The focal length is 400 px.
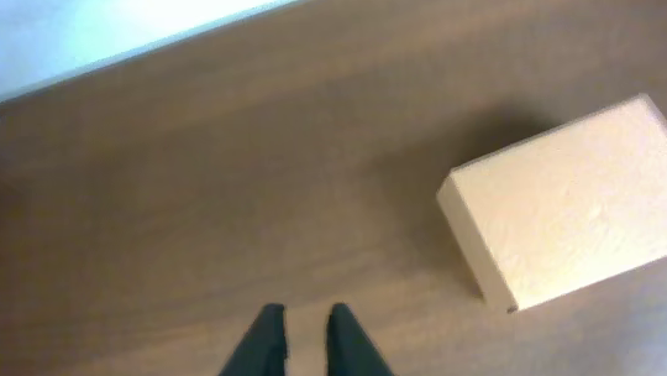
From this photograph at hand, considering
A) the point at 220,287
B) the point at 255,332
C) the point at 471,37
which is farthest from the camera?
the point at 471,37

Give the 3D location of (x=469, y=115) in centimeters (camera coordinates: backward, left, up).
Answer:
(-51.4, -17.2, 9.2)

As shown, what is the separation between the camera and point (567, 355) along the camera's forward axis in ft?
1.410

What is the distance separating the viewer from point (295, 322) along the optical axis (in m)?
0.468

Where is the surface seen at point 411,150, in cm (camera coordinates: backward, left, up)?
(-51.0, -9.8, 4.8)

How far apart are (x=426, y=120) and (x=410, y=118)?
2.0cm

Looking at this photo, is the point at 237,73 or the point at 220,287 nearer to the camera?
the point at 220,287

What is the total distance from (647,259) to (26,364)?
2.261 feet

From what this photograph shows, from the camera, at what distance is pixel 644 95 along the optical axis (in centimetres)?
49.6

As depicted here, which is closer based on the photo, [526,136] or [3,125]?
[526,136]

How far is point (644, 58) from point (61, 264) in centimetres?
79.7

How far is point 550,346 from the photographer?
1.423 ft

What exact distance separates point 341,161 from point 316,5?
0.819ft

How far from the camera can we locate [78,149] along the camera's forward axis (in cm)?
56.8

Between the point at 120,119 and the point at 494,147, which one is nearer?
the point at 494,147

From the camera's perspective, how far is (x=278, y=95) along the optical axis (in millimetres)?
554

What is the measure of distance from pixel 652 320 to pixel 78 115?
0.775m

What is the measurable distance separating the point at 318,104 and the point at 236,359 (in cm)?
49.8

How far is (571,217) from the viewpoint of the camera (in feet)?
1.203

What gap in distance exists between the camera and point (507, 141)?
50.0 centimetres

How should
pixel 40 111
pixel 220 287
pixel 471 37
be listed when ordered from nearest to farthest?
1. pixel 220 287
2. pixel 471 37
3. pixel 40 111

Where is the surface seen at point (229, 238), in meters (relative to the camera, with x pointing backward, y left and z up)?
(-0.505, 0.133, -0.063)

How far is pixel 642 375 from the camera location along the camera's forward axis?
41.8cm
